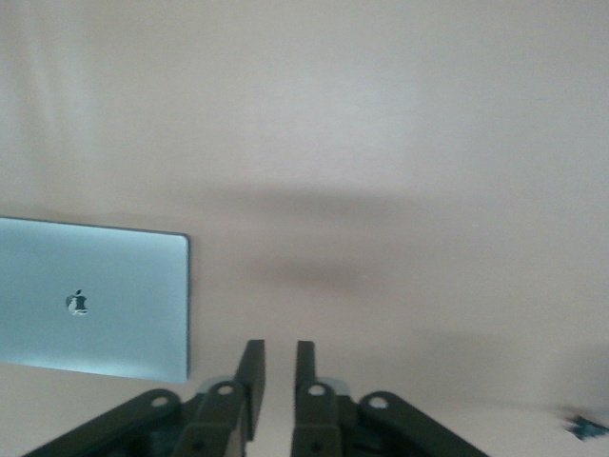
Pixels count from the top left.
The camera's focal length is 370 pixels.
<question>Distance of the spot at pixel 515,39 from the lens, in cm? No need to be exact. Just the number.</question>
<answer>40</answer>
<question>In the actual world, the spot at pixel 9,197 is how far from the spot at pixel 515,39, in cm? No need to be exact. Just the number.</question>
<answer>65</answer>
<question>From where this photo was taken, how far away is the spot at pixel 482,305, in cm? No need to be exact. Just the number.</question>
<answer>47</answer>
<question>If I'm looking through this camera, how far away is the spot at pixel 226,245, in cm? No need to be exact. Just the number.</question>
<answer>47</answer>
